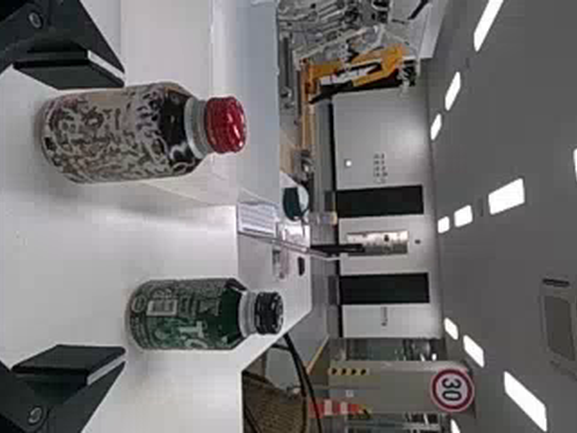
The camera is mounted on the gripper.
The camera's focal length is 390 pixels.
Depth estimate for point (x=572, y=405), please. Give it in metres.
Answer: 3.00 m
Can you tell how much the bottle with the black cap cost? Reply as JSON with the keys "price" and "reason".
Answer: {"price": null, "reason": "I can't tell what it cost from the photo."}
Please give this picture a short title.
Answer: Two Bottles on a White Table
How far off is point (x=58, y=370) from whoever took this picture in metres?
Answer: 0.13 m
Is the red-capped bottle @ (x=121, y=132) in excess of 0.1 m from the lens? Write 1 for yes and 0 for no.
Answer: 1
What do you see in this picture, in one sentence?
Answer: I see a sideways view of two patterned bottles, one with a red cap and one with a black cap, on a white surface near dark gripper fingers, with a large indoor space with ceiling lights and a round 30 sign behind them.
